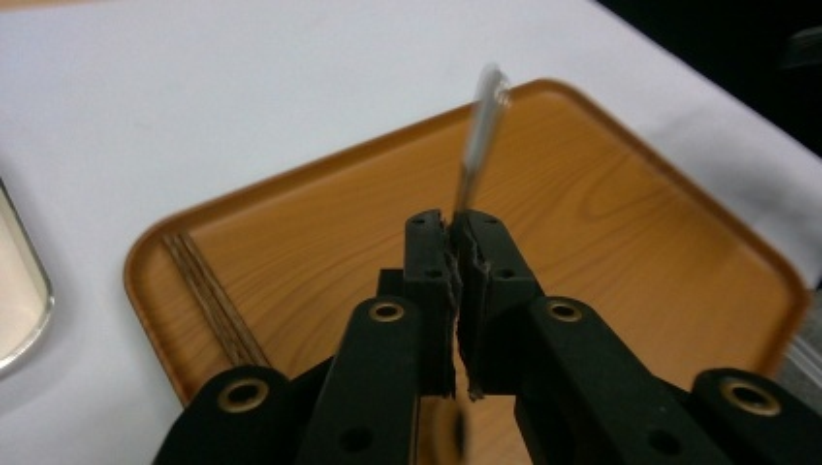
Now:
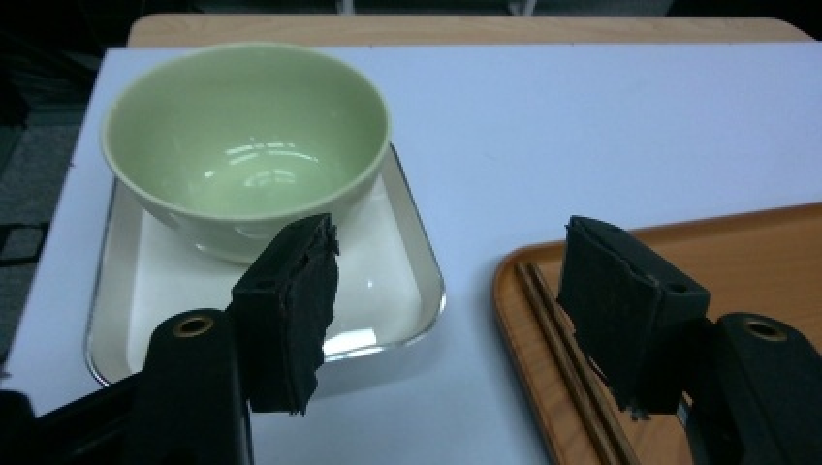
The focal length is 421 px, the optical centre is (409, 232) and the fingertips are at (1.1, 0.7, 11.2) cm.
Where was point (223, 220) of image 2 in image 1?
out of view
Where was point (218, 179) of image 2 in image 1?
out of view
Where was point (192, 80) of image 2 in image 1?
out of view
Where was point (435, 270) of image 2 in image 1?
[37, 268]
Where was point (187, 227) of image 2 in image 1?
out of view
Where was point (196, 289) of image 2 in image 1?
out of view
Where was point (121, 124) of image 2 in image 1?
out of view
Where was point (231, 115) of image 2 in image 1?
out of view
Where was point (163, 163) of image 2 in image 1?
out of view
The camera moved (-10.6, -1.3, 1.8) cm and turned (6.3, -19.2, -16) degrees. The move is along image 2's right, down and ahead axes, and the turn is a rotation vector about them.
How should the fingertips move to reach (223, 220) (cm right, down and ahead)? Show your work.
Match in image 1: out of view, so can't triangulate
Depth: about 15.0 cm
Right of the camera = (x - centre x) * depth / focal length = (223 - 409) * 15.0 / 421 = -6.6 cm
Down from the camera = (y - centre y) * depth / focal length = (220 - 232) * 15.0 / 421 = -0.4 cm
Offset = (right, down, depth) - fingertips = (-6.6, -0.4, 15.0) - (1.1, 0.7, 11.2) = (-7.7, -1.1, 3.8) cm
Between the fingers? no
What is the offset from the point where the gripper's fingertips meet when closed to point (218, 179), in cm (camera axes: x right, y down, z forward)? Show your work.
Match in image 1: out of view, so can't triangulate
Depth: about 22.8 cm
Right of the camera = (x - centre x) * depth / focal length = (218 - 409) * 22.8 / 421 = -10.3 cm
Down from the camera = (y - centre y) * depth / focal length = (179 - 232) * 22.8 / 421 = -2.9 cm
Offset = (right, down, depth) - fingertips = (-10.3, -2.9, 22.8) - (1.1, 0.7, 11.2) = (-11.4, -3.6, 11.6) cm
Between the fingers? no
